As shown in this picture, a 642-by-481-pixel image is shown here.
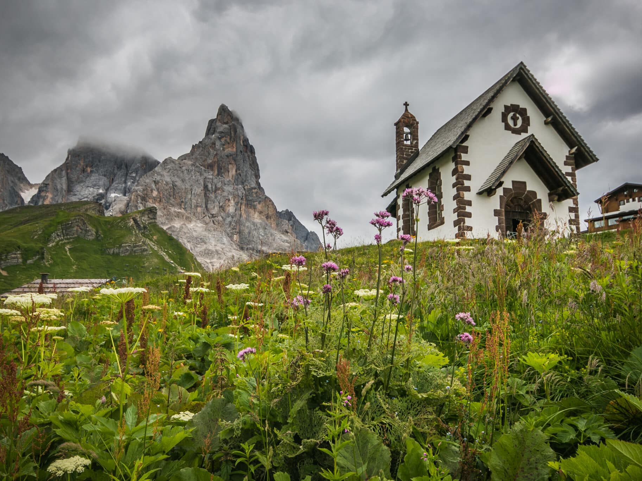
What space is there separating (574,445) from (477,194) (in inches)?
646

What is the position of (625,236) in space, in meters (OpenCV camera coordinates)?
(3.42, -0.04, 3.97)

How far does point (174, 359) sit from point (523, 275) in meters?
3.59

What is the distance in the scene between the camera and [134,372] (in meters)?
2.97

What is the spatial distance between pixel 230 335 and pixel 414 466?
2.22 m

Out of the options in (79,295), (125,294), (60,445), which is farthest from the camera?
(79,295)

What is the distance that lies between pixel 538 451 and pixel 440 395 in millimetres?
470

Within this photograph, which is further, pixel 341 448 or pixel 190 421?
pixel 190 421

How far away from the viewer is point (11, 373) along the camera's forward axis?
1546 mm

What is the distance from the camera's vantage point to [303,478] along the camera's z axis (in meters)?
1.69

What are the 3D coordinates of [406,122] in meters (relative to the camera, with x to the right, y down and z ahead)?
(6.65, -9.22, 27.34)

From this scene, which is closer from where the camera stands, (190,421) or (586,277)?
(190,421)

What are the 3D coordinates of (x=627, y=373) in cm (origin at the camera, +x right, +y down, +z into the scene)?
(197, 86, 226)

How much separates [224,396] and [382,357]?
3.28 ft

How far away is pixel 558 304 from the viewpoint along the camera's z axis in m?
3.63

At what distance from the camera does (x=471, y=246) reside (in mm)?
7103

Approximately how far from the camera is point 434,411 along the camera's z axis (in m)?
1.96

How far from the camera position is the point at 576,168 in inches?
761

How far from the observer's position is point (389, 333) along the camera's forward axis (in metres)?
2.76

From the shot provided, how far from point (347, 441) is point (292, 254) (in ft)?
13.5

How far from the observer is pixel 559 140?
18798 mm

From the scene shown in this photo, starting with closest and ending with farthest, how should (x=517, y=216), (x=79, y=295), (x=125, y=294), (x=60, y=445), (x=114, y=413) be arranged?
1. (x=60, y=445)
2. (x=114, y=413)
3. (x=125, y=294)
4. (x=79, y=295)
5. (x=517, y=216)

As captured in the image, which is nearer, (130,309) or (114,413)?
(114,413)
